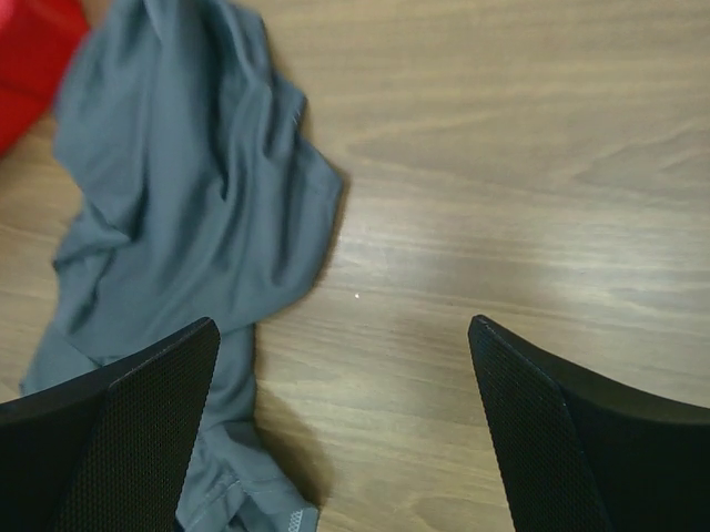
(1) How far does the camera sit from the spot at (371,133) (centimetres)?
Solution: 27.1 centimetres
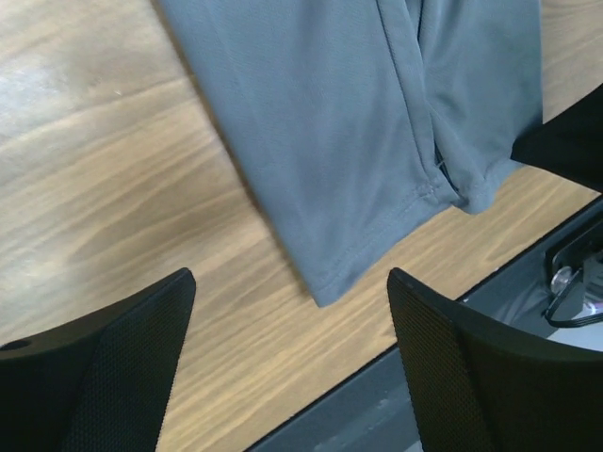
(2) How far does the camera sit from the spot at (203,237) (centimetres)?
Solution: 19.2 centimetres
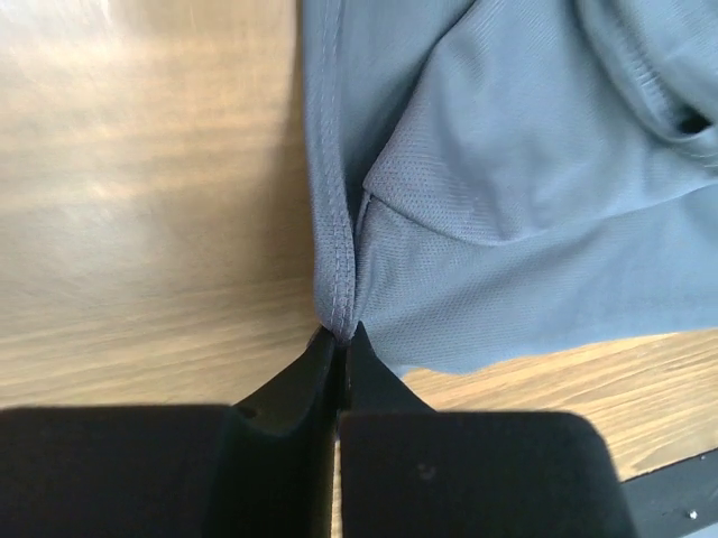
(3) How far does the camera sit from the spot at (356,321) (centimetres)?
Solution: 13.9 centimetres
